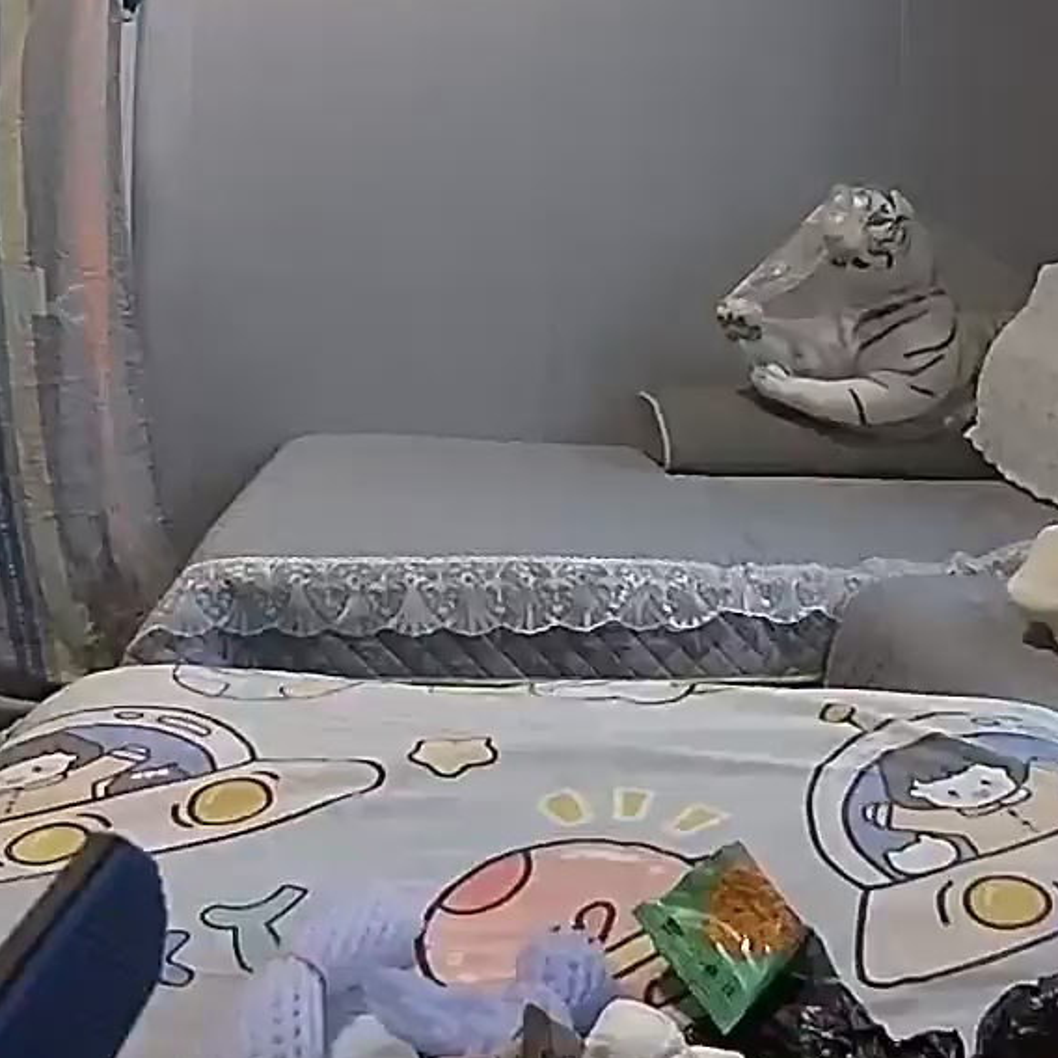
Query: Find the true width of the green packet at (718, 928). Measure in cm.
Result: 5.7 centimeters
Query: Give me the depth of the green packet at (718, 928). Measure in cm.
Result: 46.7 centimeters
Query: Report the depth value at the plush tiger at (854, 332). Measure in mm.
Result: 2364 millimeters
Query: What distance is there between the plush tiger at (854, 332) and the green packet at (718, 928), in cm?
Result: 203.0 centimeters
